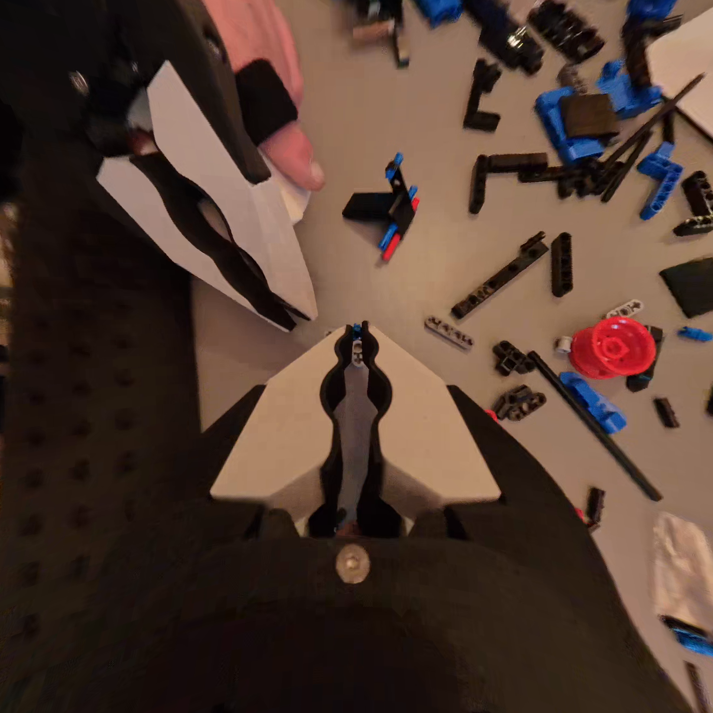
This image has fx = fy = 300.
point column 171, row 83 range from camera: 0.097 meters
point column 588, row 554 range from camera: 0.054 meters
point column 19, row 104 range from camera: 0.112 meters
